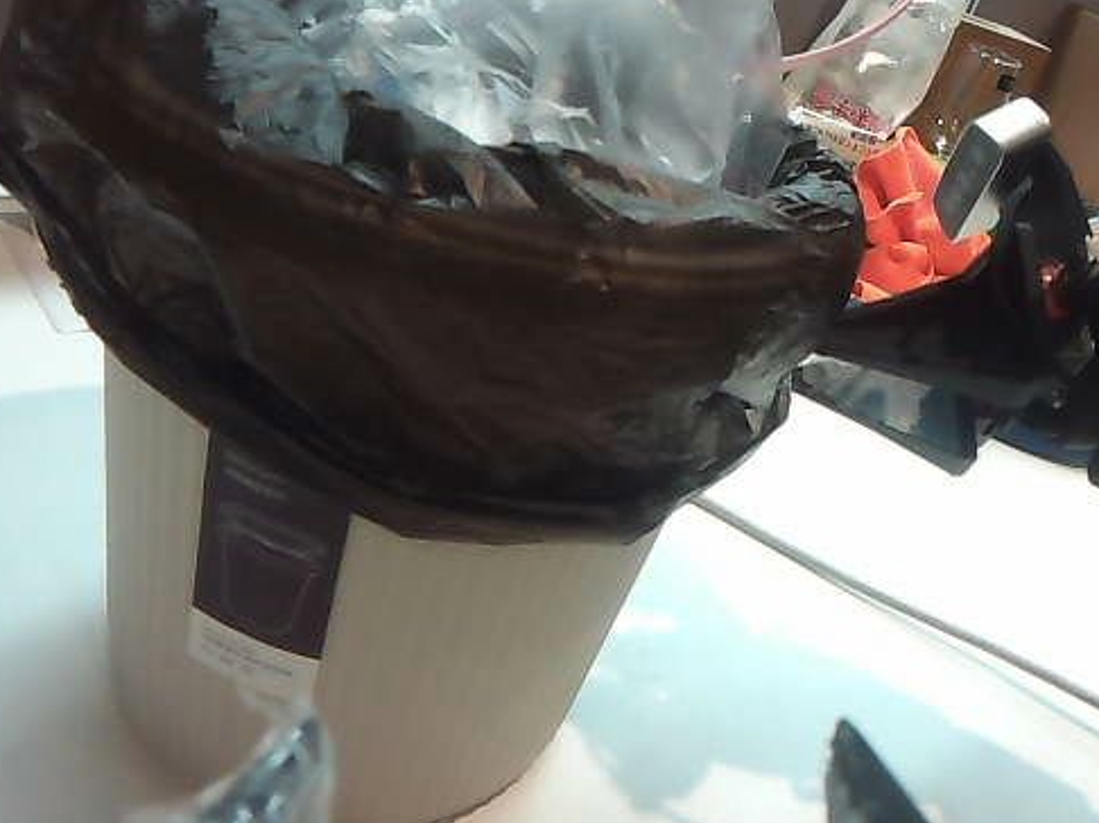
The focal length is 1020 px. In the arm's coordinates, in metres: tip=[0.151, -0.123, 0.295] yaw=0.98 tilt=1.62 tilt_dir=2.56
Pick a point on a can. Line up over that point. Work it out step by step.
Can: pixel (448, 659)
Going straight down, the gripper lands: below the picture
Error right in the picture: about -0.020 m
Error up in the picture: about 0.178 m
Picture right, in the arm's axes = (cos(yaw), sin(yaw)) = (cos(0.98), sin(0.98)) = (0.557, 0.830)
Picture up, in the arm's axes = (-sin(yaw), cos(yaw)) = (-0.830, 0.557)
Move = error right * picture right + error up * picture up = -0.020 * (0.557, 0.830) + 0.178 * (-0.830, 0.557) = (-0.159, 0.083) m
New position = tip + move = (0.151, -0.123) + (-0.159, 0.083) = (-0.008, -0.040) m
Length of the move = sqrt((-0.159)^2 + 0.083^2) = 0.179 m
Lined up before the move (within 0.02 m)? 0.179 >= 0.02, so no
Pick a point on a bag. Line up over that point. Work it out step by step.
Bag: pixel (448, 297)
Going straight down, the gripper lands: below the picture
Error right in the picture: about -0.036 m
Error up in the picture: about 0.140 m
Picture right, in the arm's axes = (cos(yaw), sin(yaw)) = (cos(0.98), sin(0.98)) = (0.557, 0.830)
Picture up, in the arm's axes = (-sin(yaw), cos(yaw)) = (-0.830, 0.557)
Move = error right * picture right + error up * picture up = -0.036 * (0.557, 0.830) + 0.140 * (-0.830, 0.557) = (-0.136, 0.048) m
New position = tip + move = (0.151, -0.123) + (-0.136, 0.048) = (0.015, -0.075) m
Length of the move = sqrt((-0.136)^2 + 0.048^2) = 0.144 m
Lined up before the move (within 0.02 m)? 0.144 >= 0.02, so no
